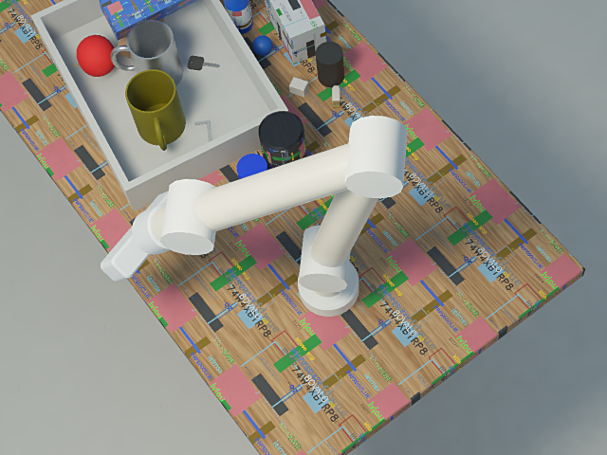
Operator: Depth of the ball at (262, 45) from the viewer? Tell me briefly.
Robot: Roughly 2.19 meters.
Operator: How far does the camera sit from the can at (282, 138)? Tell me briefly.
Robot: 2.01 meters or so.
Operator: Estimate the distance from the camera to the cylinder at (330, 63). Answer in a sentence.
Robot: I'd say 2.11 meters.
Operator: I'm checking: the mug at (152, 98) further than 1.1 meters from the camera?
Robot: Yes
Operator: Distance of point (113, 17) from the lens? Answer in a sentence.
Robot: Its depth is about 2.10 meters.
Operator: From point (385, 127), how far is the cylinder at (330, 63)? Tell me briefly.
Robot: Approximately 0.56 meters.
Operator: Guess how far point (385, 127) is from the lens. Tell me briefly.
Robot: About 1.58 meters.
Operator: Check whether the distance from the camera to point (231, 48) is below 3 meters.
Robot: Yes
